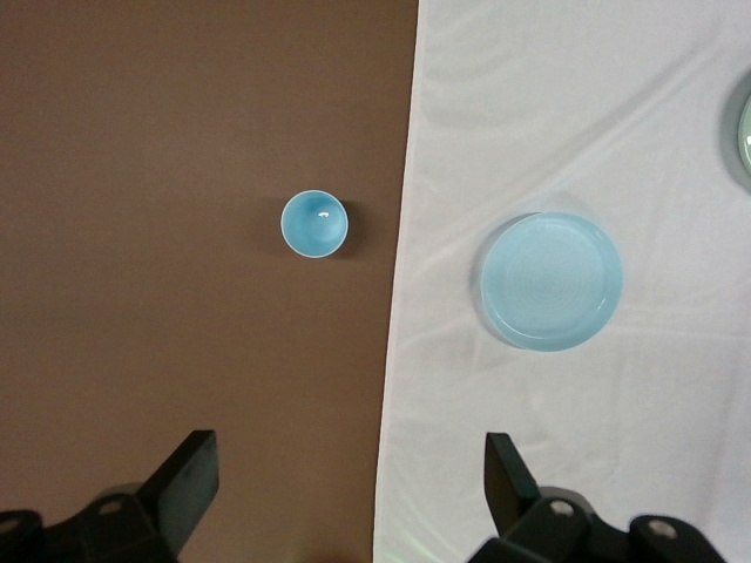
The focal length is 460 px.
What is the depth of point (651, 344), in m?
0.61
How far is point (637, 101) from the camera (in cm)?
56.4
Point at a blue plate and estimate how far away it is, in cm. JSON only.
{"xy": [552, 282], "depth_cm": 60.0}
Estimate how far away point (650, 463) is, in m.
0.64
